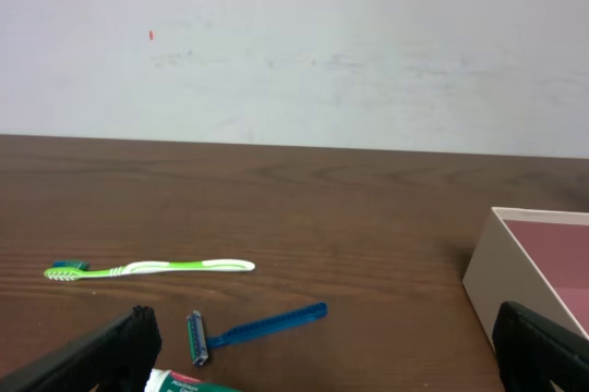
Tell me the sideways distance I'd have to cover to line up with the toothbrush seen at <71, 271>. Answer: 9.1 inches to the left
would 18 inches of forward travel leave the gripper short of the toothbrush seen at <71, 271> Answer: No
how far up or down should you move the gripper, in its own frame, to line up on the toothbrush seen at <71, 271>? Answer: 5.3 inches down
